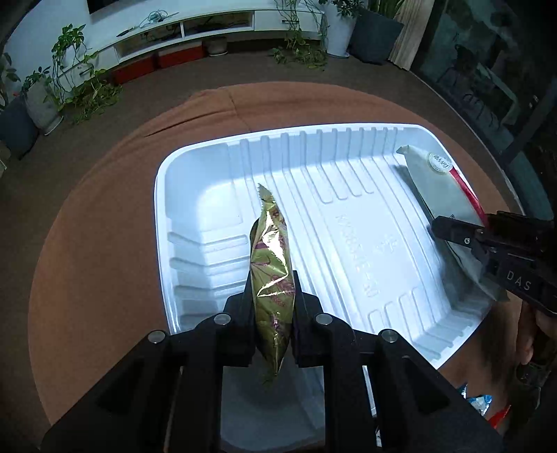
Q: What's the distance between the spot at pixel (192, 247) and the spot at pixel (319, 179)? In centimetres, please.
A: 14 cm
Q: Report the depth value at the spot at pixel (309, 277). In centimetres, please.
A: 17 cm
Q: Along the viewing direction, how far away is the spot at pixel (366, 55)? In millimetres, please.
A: 1569 mm
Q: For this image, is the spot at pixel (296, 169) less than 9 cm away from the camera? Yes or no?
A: no
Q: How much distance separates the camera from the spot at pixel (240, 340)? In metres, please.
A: 0.07 m
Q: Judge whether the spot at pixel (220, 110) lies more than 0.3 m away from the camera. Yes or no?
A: no
